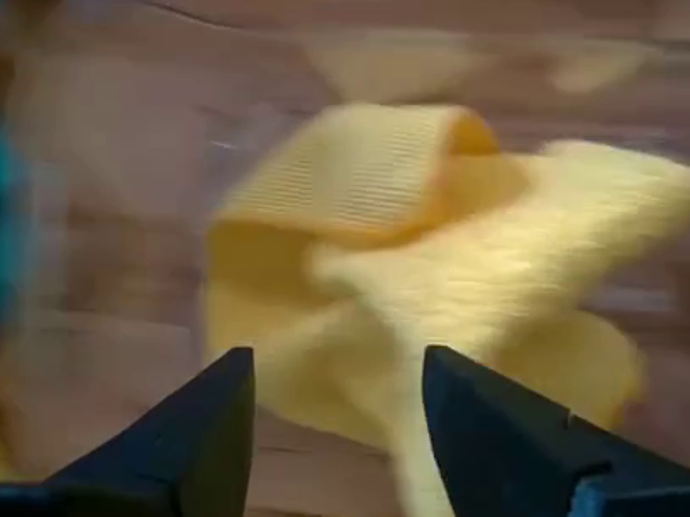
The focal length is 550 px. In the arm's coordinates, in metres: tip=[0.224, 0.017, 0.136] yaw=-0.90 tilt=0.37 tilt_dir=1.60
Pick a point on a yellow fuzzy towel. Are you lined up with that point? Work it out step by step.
Yellow fuzzy towel: at (404, 239)
Going straight down, the gripper lands at: (396, 300)
Error right in the picture ≈ 0.000 m
Error up in the picture ≈ 0.019 m
Picture right, in the arm's axes = (cos(yaw), sin(yaw)) = (cos(-0.90), sin(-0.90)) = (0.622, -0.783)
Picture up, in the arm's axes = (-sin(yaw), cos(yaw)) = (0.783, 0.622)
Move = error right · picture right + error up · picture up = 0.000 · (0.622, -0.783) + 0.019 · (0.783, 0.622) = (0.015, 0.012) m
Goal = tip + move = (0.224, 0.017) + (0.015, 0.012) = (0.239, 0.029) m
Length of the move = √(0.015² + 0.012²) = 0.019 m
Lined up (within 0.02 m)? 0.019 < 0.02, so yes
